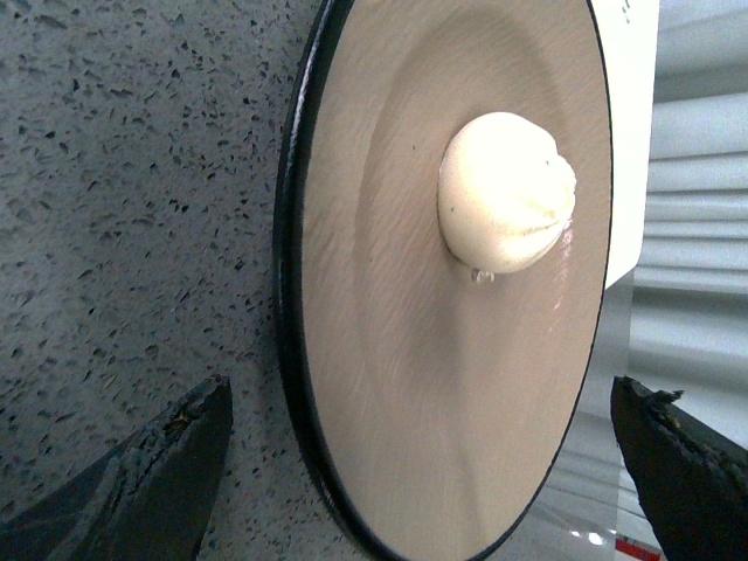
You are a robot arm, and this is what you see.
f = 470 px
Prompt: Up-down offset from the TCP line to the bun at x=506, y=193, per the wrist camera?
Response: Up by 0.022 metres.

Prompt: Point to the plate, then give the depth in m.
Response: x=399, y=387, 0.150 metres

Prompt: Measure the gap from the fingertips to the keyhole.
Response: I can't find the keyhole in this picture.

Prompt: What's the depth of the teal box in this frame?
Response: The camera can't see the teal box from here.

